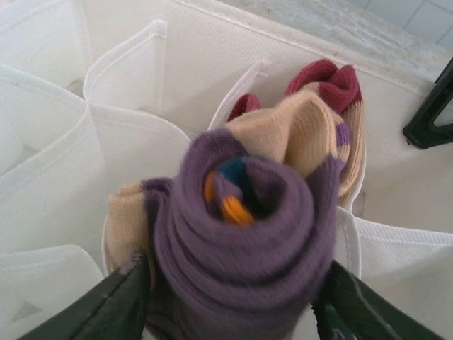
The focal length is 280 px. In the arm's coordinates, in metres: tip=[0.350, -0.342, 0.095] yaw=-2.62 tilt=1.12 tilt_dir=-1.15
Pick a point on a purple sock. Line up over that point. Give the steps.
Purple sock: pixel (241, 241)
Going straight down, the gripper lands at: (229, 266)
Error right in the image ≈ -0.006 m, ignoring height (the point only appears right of the landing spot because of the viewpoint)
Error up in the image ≈ -0.006 m, ignoring height (the point only appears above the landing spot because of the viewpoint)
Image right, in the arm's axes = (cos(yaw), sin(yaw)) = (cos(-2.62), sin(-2.62)) = (-0.867, -0.498)
Image up, in the arm's axes = (-sin(yaw), cos(yaw)) = (0.498, -0.867)
Move = error right · image right + error up · image up = -0.006 · (-0.867, -0.498) + (-0.006) · (0.498, -0.867) = (0.002, 0.008) m
Goal = tip + move = (0.350, -0.342) + (0.002, 0.008) = (0.352, -0.334) m
Length of the move = √(0.002² + 0.008²) = 0.008 m
Already lined up (within 0.02 m)? 0.008 < 0.02, so yes
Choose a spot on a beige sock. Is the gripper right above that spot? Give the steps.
Beige sock: pixel (304, 127)
Going straight down, the gripper lands at: (229, 266)
Error right in the image ≈ 0.016 m
Error up in the image ≈ 0.031 m
Image right, in the arm's axes = (cos(yaw), sin(yaw)) = (cos(-2.62), sin(-2.62)) = (-0.867, -0.498)
Image up, in the arm's axes = (-sin(yaw), cos(yaw)) = (0.498, -0.867)
Move = error right · image right + error up · image up = 0.016 · (-0.867, -0.498) + 0.031 · (0.498, -0.867) = (0.002, -0.035) m
Goal = tip + move = (0.350, -0.342) + (0.002, -0.035) = (0.352, -0.377) m
Length of the move = √(0.002² + (-0.035)²) = 0.035 m
Lined up (within 0.02 m)? 0.035 ≥ 0.02, so no
